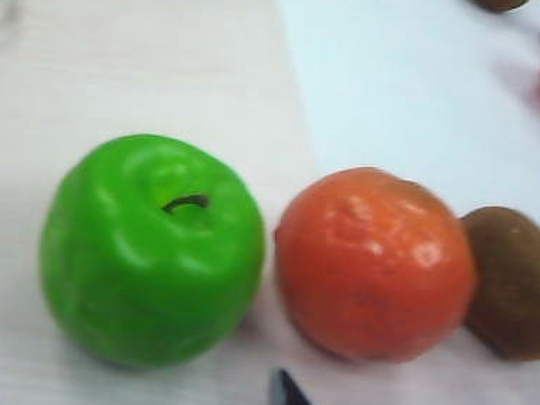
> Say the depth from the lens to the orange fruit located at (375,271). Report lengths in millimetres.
230
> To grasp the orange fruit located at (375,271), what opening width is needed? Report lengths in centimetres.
7.4
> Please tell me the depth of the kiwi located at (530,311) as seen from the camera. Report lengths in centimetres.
27.7
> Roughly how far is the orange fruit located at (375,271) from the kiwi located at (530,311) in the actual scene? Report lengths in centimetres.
9.6
